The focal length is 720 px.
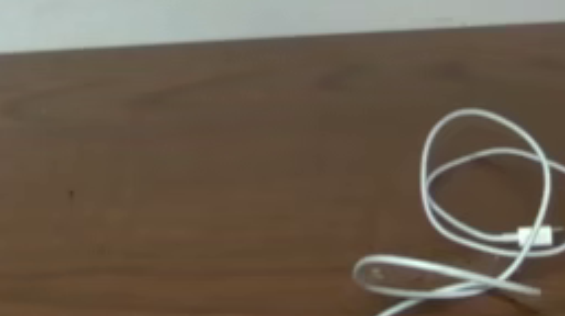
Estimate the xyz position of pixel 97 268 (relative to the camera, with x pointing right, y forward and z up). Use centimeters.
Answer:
(-9.7, 37.7, -5.8)

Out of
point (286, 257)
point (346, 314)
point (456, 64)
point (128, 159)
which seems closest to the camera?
point (346, 314)

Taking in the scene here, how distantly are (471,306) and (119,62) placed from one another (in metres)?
0.377

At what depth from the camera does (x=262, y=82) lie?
1.781ft

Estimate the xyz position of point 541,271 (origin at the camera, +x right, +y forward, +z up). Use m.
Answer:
(0.126, 0.347, -0.055)

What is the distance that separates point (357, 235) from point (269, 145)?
108 mm

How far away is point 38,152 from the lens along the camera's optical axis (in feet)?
1.579

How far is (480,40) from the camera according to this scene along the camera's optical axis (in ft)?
1.875

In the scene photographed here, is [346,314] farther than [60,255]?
No

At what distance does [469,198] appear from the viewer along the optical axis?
39.9 cm

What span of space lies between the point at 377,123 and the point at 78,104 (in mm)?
225

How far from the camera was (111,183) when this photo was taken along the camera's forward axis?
443 millimetres

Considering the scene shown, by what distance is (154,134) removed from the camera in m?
0.488

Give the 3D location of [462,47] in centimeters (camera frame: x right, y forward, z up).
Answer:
(14.4, 56.6, 8.9)

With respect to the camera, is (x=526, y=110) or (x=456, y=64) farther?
(x=456, y=64)

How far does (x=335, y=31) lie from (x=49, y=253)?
329 mm

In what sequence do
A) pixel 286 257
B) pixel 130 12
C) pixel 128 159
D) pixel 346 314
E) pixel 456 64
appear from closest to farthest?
pixel 346 314 → pixel 286 257 → pixel 128 159 → pixel 456 64 → pixel 130 12

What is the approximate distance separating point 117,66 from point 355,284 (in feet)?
1.060

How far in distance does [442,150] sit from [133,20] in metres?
0.309

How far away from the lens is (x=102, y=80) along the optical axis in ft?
1.870

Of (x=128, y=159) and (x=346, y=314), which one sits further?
(x=128, y=159)

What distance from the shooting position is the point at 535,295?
333 mm

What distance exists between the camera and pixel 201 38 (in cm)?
62.3
